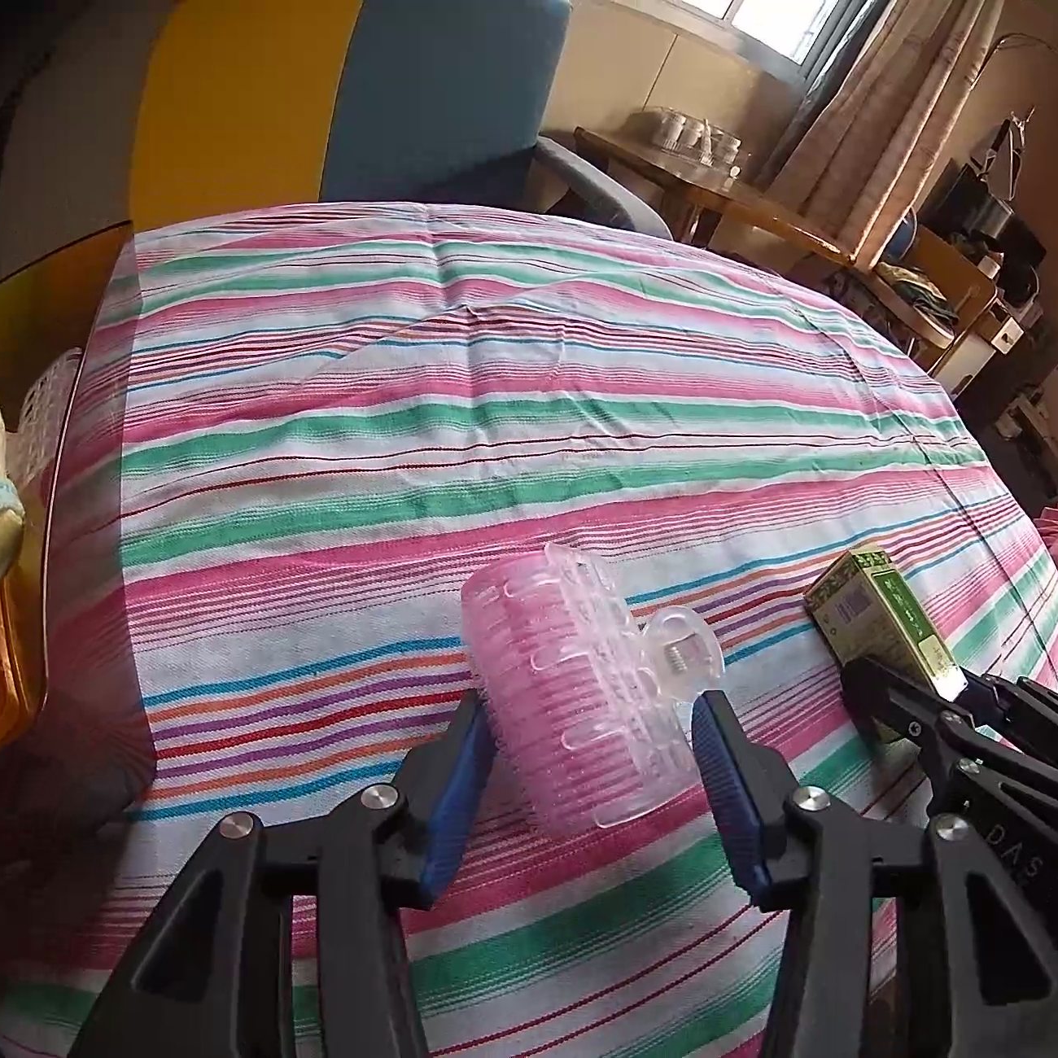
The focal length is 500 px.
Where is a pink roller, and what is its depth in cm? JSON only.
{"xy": [583, 692], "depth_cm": 10.4}
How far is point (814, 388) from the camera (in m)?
0.329
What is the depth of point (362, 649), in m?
0.124
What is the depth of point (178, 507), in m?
0.123
